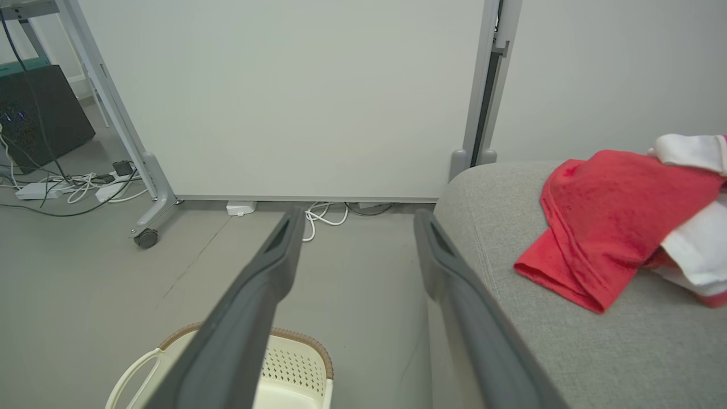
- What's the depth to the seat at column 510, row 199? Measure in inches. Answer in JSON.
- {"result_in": 14.2}
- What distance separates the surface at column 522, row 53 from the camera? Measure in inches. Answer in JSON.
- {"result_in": 23.5}
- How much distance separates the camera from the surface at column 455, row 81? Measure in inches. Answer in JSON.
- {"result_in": 25.6}
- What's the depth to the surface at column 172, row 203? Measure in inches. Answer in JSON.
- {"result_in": 37.3}
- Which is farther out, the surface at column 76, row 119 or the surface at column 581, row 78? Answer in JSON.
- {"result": "surface at column 76, row 119"}
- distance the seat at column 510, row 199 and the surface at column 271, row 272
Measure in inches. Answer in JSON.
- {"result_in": 14.2}
